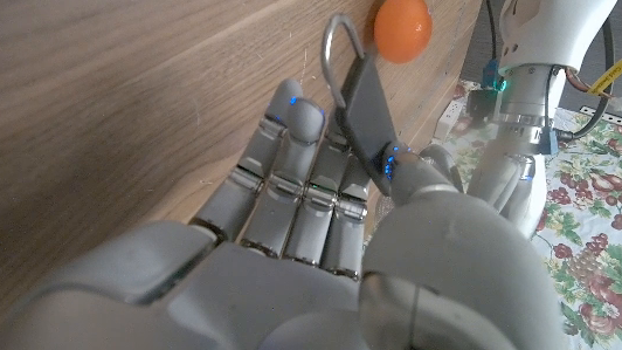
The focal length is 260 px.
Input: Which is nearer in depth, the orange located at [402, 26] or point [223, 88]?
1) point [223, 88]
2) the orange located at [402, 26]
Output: 1) point [223, 88]
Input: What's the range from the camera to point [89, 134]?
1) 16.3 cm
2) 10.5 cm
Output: 1) 16.3 cm
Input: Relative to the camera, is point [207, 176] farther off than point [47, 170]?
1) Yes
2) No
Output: 1) Yes
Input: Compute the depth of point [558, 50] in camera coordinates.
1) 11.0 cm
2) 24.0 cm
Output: 2) 24.0 cm
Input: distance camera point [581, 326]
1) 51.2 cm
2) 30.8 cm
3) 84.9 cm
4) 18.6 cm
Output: 1) 51.2 cm
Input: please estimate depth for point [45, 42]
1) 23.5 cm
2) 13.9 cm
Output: 2) 13.9 cm
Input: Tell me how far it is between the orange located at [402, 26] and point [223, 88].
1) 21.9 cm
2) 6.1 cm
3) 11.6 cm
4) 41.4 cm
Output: 1) 21.9 cm
